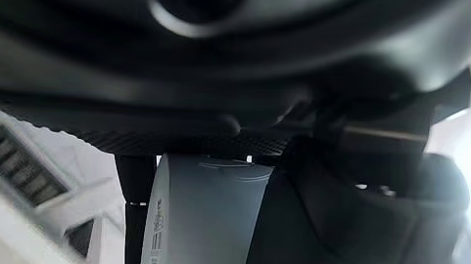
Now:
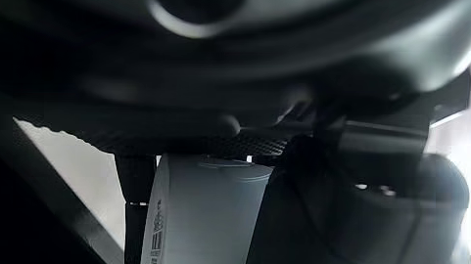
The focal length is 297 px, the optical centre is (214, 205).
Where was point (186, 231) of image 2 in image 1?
moved
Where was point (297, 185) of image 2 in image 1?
on the gripper
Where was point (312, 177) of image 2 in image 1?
on the gripper
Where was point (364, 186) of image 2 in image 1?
on the gripper
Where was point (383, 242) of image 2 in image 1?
on the gripper
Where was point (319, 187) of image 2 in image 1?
on the gripper
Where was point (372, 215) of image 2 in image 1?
on the gripper
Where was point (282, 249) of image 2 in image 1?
on the gripper
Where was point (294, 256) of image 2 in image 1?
on the gripper
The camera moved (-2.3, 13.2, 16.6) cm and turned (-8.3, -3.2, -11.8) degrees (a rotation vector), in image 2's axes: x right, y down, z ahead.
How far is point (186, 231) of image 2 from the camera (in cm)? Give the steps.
Match in image 1: it moved, so can't triangulate
Depth by eye: about 8.7 cm
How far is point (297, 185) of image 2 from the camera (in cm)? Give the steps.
Match in image 1: it moves with the camera, so can't triangulate
Depth by eye: about 6.4 cm
